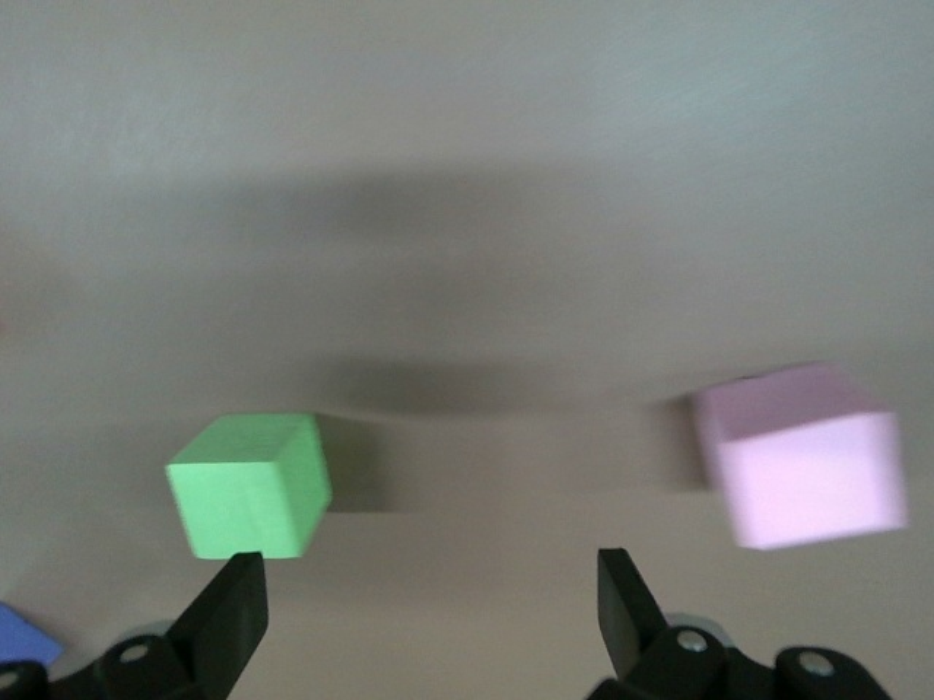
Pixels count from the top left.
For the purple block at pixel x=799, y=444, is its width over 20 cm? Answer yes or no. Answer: no
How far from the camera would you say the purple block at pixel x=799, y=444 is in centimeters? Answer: about 24.6 cm
